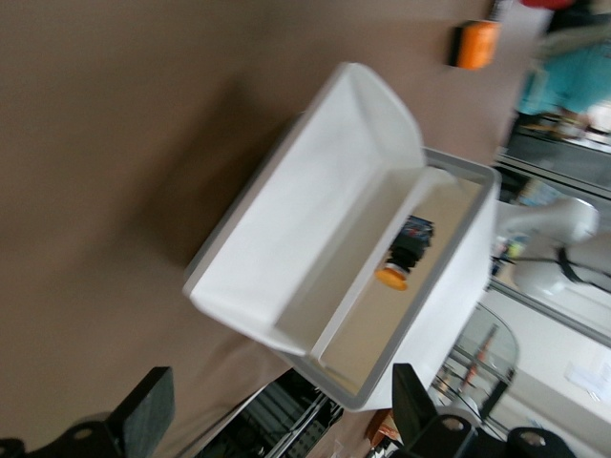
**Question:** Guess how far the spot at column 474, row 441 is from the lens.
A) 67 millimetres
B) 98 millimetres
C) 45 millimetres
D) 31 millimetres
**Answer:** B) 98 millimetres

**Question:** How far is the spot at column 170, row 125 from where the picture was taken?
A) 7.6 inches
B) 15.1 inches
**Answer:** B) 15.1 inches

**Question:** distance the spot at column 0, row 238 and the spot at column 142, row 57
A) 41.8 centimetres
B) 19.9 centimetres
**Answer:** B) 19.9 centimetres

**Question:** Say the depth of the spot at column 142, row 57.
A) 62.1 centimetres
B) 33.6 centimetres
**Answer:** B) 33.6 centimetres

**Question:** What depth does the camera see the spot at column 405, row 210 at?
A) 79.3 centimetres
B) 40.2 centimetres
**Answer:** B) 40.2 centimetres

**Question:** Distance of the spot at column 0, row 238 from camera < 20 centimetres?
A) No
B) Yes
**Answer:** A) No

